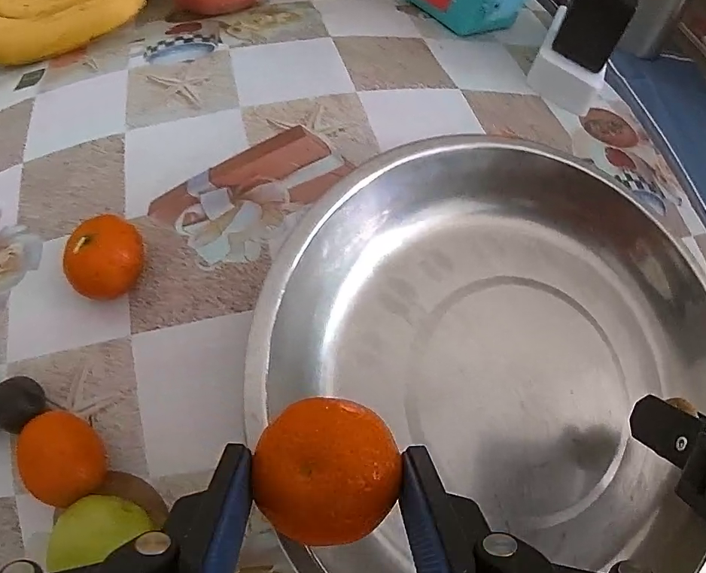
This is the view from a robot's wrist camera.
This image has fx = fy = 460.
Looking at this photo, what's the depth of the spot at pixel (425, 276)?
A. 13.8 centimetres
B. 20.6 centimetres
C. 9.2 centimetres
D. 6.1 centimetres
B.
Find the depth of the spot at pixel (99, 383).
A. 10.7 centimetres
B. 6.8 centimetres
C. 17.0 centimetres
C.
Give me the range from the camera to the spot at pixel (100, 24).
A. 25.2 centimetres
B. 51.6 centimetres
A.
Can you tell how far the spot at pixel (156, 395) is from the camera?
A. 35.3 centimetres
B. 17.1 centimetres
B.
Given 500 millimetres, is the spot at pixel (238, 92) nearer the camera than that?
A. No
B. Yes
B.
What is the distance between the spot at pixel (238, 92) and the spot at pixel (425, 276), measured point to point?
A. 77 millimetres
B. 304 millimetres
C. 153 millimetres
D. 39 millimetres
C.
